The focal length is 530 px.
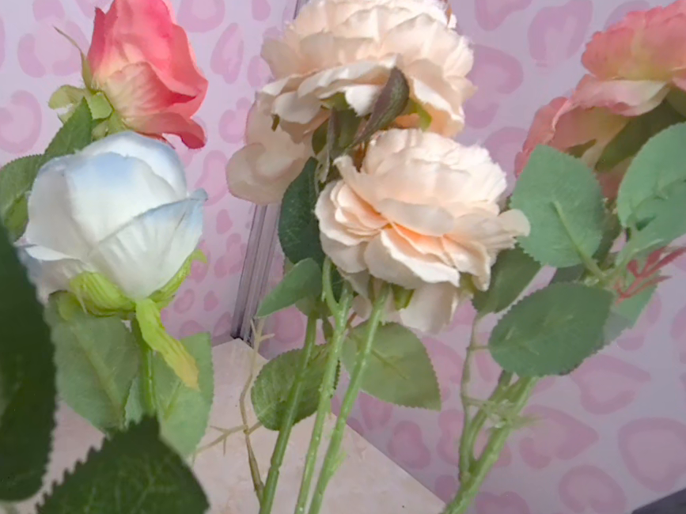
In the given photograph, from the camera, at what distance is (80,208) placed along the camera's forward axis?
167mm

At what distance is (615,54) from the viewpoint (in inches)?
9.30

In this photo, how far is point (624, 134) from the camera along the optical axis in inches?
9.51

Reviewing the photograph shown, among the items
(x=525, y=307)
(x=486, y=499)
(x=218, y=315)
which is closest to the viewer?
(x=525, y=307)

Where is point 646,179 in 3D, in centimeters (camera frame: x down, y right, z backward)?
(-2.3, 9.8, -22.0)

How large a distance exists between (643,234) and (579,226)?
19 millimetres

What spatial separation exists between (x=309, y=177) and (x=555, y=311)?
10.0cm

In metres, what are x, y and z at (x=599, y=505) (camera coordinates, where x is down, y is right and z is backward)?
(0.254, 0.264, -0.641)

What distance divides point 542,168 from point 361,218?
6.4 centimetres

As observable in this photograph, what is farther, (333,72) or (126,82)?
(126,82)

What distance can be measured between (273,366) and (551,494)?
0.537 meters

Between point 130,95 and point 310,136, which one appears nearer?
point 310,136

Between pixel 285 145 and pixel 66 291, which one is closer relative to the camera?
pixel 66 291

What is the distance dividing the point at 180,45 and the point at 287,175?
85 mm

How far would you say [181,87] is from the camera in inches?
10.17

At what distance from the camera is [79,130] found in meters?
0.251

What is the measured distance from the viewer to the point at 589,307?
0.657 feet

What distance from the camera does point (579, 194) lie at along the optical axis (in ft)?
0.714

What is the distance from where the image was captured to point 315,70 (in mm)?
199

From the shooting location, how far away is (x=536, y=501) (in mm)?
676

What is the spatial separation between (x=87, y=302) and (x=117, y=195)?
0.042 m

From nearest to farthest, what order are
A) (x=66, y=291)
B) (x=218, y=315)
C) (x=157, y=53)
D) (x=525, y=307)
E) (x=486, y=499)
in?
1. (x=66, y=291)
2. (x=525, y=307)
3. (x=157, y=53)
4. (x=486, y=499)
5. (x=218, y=315)

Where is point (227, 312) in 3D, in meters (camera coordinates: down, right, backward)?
(0.086, -0.193, -0.856)
